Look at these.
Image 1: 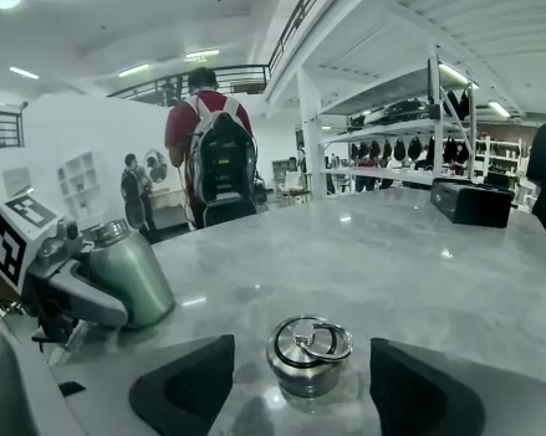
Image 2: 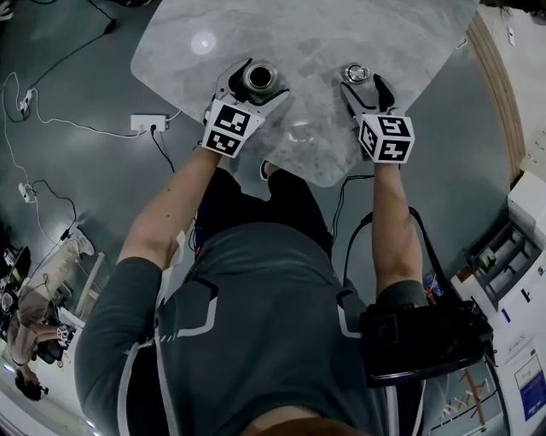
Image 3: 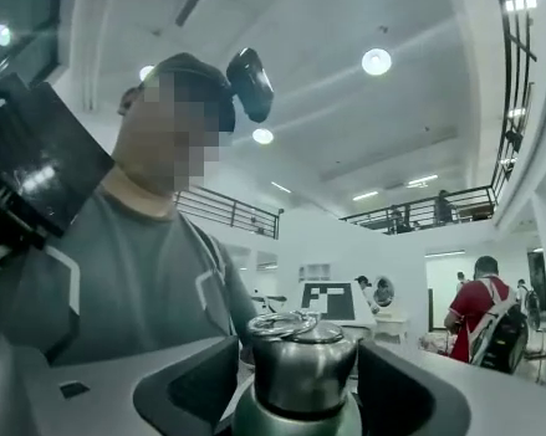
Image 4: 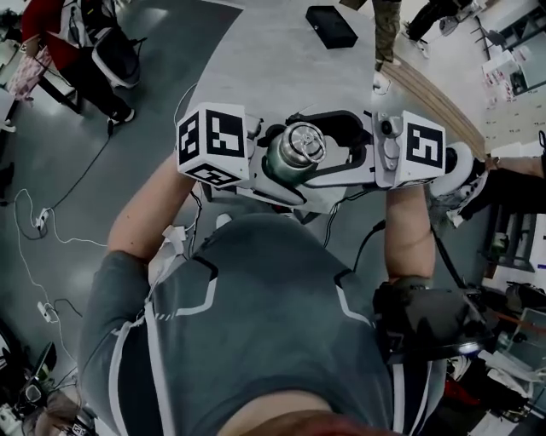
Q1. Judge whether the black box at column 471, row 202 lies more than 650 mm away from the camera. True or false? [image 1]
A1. False.

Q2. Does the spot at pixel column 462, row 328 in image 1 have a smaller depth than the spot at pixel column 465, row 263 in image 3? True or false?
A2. True.

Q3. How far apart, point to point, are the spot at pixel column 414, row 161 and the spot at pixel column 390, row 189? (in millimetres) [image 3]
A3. 1760

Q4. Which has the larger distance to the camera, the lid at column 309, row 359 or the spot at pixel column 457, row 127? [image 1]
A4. spot at pixel column 457, row 127

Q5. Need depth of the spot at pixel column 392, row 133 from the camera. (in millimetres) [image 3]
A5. 4532

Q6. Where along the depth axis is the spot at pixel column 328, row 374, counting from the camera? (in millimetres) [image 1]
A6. 79

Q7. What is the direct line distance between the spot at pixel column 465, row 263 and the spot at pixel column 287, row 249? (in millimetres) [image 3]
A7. 4944

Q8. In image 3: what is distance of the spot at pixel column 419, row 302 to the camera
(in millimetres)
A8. 2469

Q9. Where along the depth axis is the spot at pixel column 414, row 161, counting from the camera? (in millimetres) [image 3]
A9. 5280

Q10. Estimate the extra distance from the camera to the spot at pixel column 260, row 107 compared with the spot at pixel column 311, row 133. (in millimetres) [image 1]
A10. 2059

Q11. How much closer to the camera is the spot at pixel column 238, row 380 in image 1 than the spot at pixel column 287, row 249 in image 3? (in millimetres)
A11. 4983

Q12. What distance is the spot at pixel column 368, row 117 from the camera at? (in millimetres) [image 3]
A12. 4236

